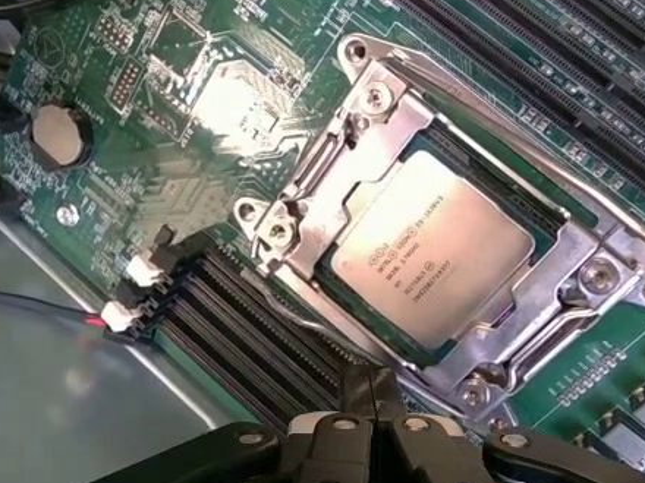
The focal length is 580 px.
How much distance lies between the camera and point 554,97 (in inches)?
5.22

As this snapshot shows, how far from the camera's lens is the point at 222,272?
0.179m

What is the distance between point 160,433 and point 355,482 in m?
0.107

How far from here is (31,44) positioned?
7.27 inches

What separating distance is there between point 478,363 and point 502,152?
0.181 feet

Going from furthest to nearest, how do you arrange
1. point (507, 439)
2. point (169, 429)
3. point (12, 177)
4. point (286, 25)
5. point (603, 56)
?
1. point (12, 177)
2. point (169, 429)
3. point (286, 25)
4. point (603, 56)
5. point (507, 439)

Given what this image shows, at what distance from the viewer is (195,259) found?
17.5 cm

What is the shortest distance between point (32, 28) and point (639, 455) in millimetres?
216

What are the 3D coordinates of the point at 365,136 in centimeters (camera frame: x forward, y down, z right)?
(14.7, -2.7, 1.1)

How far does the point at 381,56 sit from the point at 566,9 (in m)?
0.044

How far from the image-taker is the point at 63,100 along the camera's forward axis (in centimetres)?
18.6

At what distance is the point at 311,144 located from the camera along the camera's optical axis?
0.523 ft

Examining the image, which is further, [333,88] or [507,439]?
[333,88]

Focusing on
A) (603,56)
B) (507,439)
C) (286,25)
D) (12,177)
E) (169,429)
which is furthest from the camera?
(12,177)

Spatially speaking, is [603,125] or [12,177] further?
[12,177]

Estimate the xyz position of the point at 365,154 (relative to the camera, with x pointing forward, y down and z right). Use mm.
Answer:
(148, -22, 11)

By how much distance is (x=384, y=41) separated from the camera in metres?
0.145

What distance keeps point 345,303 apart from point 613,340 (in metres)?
0.070

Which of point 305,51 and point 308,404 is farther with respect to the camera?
point 308,404

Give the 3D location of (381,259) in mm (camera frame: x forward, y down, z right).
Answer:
(153, 5, 16)

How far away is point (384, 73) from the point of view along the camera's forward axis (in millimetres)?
142

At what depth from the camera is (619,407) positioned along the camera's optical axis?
0.490 feet

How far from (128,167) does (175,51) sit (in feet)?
0.134
